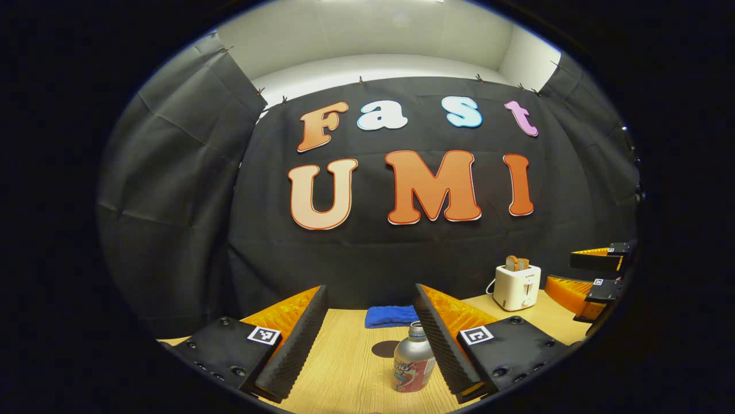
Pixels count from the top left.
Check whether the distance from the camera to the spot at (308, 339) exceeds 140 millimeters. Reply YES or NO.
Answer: NO
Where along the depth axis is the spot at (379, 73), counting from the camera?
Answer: about 853 millimeters
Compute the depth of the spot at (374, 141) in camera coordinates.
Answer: about 699 millimeters
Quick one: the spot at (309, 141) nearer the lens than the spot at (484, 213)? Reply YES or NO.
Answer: NO
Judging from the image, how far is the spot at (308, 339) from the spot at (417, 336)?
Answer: about 190 millimeters
